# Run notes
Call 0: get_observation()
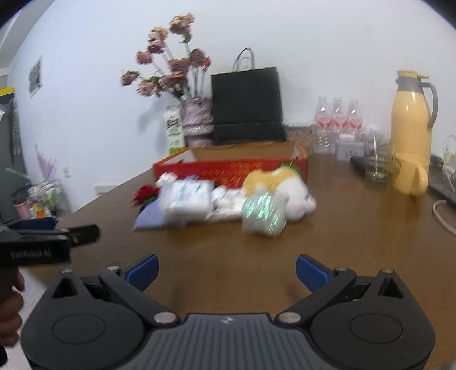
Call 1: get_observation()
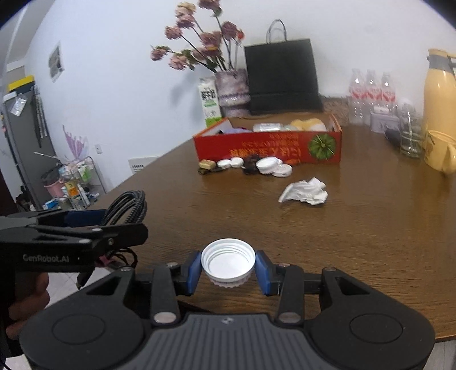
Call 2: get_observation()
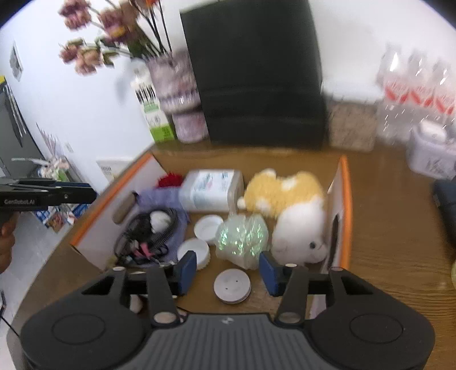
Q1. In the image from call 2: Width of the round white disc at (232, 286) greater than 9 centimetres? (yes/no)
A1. No.

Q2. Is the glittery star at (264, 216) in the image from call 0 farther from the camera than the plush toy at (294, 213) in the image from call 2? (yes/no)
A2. Yes.

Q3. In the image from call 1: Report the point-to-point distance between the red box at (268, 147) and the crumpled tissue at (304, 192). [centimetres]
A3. About 17.2 centimetres.

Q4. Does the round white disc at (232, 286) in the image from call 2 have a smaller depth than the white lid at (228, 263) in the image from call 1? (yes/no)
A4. No.

